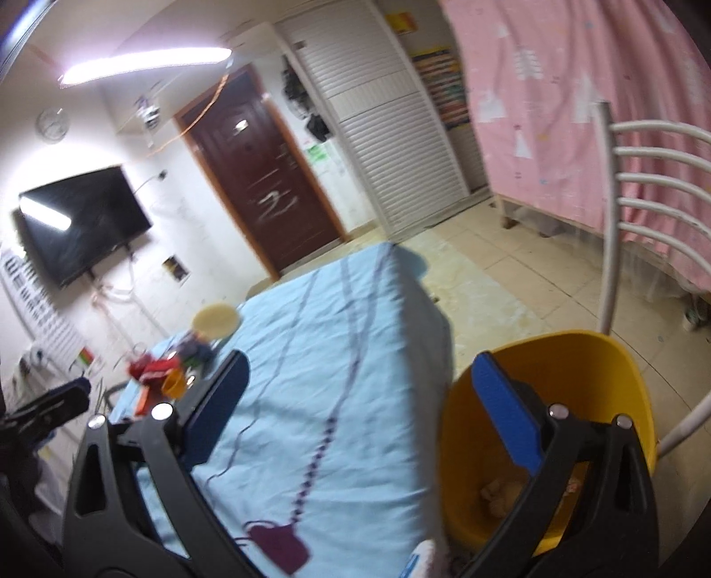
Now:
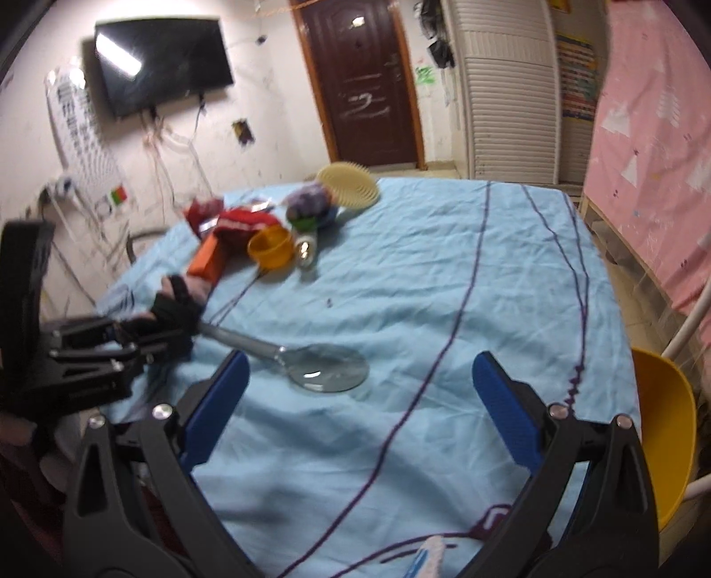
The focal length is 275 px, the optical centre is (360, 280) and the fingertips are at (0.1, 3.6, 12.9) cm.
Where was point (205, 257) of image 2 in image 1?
[142, 402]
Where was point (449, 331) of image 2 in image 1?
[253, 415]
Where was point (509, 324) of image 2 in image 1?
[282, 401]
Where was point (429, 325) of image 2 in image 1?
[244, 414]
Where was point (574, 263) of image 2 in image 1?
[360, 322]
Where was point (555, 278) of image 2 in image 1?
[337, 346]
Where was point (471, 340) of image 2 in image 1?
[266, 417]
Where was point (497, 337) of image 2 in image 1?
[278, 411]
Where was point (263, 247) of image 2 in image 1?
[171, 386]
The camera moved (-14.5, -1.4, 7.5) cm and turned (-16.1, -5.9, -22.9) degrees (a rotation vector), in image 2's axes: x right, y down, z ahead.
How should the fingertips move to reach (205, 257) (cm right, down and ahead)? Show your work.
Match in image 1: (142, 402)
Lens distortion: too large to triangulate
Depth ~ 22.9 cm
Right of the camera ~ -14.6 cm
Down from the camera ~ -2.2 cm
Offset = (right, down, depth) - fingertips = (-14.6, -2.2, 22.9) - (0.1, 3.6, 12.9) = (-14.7, -5.8, 10.0) cm
Would the fingertips close on that exact spot? no
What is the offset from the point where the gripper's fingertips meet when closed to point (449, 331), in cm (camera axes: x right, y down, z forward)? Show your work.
Match in image 1: (253, 415)
Lens distortion: too large to triangulate
Depth ~ 14.8 cm
Right of the camera ~ 5.0 cm
Down from the camera ~ 2.9 cm
Offset = (right, down, depth) - fingertips = (5.0, 2.9, 14.8) - (0.1, 3.6, 12.9) = (4.9, -0.7, 1.9) cm
Would the fingertips close on that exact spot? no
